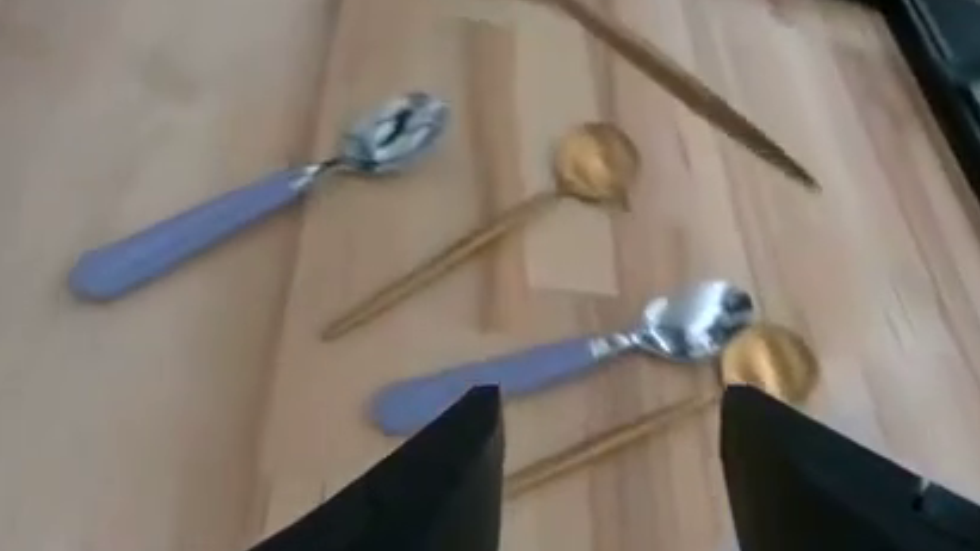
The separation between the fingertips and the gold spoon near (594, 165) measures 278 mm.
